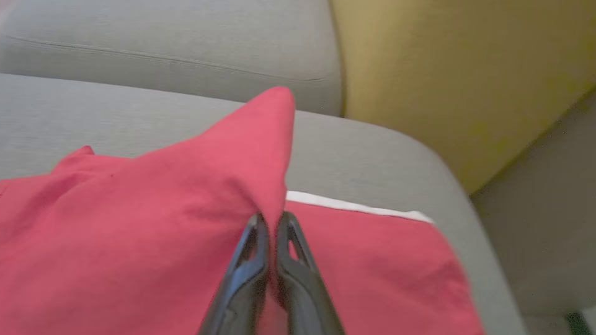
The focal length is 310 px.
Distance of the spot at (534, 93) from the lens?
1. 4 inches 2. 17 inches 3. 8 inches 4. 2 inches
2.
Find the distance between the spot at (593, 44) and the camera.
1. 15 inches 2. 9 inches
1.
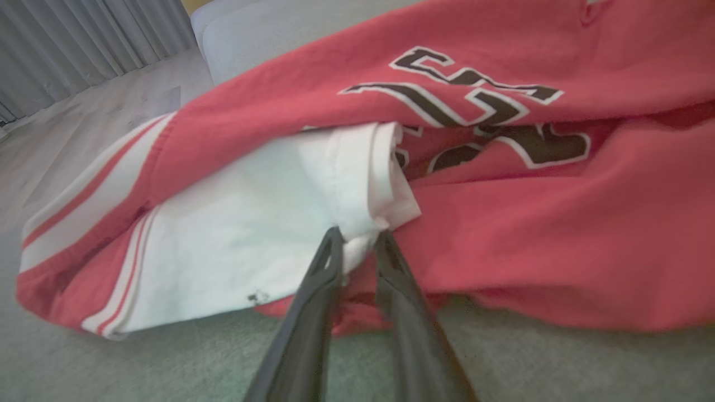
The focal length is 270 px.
Distance of the spot at (87, 66) from the lens?
1. 95 inches 2. 181 inches
1.
Find the distance between the spot at (583, 317) and the camera. Give it in inches.
3 inches
